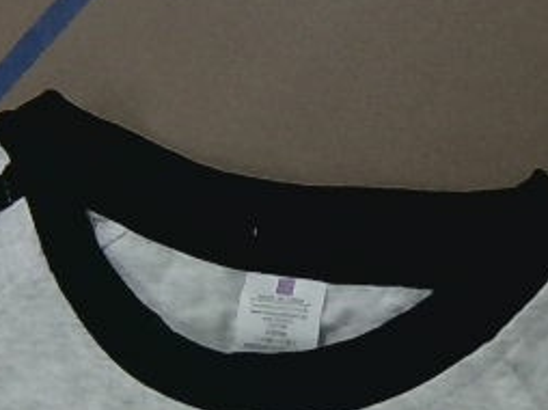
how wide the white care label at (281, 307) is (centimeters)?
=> Just about 2.5 cm.
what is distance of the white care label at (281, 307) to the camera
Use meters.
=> Maybe 0.300 m.
